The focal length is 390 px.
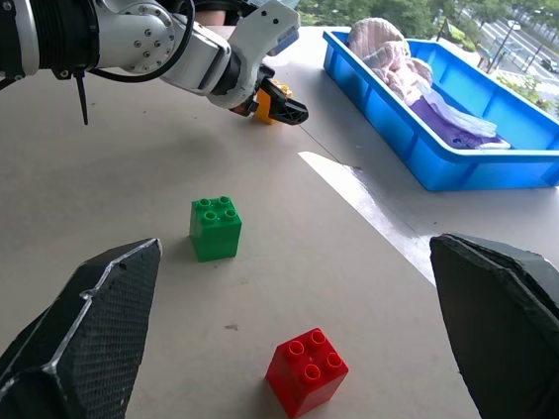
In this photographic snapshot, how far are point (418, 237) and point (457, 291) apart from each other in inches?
11.79

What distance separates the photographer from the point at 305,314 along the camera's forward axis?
0.280m

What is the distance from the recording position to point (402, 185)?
0.434m

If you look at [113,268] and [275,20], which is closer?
[113,268]

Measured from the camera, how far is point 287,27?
1.253 ft

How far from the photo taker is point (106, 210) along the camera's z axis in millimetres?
315

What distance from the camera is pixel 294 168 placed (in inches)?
16.25

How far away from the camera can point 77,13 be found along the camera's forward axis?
0.835ft

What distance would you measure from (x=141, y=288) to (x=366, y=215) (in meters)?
0.314

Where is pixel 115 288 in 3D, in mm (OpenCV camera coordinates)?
(-32, 15, 74)

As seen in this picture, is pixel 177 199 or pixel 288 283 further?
pixel 177 199

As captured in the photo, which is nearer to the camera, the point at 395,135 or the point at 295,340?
the point at 295,340

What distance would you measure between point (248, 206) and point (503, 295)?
0.958ft

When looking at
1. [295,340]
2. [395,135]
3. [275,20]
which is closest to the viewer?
[295,340]

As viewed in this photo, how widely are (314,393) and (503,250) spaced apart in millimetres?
160

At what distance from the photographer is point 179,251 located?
0.985 feet

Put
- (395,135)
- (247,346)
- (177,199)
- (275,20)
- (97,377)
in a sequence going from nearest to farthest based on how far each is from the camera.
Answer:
(97,377) → (247,346) → (177,199) → (275,20) → (395,135)

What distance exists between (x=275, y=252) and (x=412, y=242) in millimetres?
133

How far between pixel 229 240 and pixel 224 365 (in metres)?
0.090

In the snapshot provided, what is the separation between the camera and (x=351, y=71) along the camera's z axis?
55.4 cm

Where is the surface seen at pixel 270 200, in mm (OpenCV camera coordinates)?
(-8, -8, 367)

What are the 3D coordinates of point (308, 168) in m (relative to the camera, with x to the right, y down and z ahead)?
(0.030, -0.043, 0.418)

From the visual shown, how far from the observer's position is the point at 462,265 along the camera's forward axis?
84mm
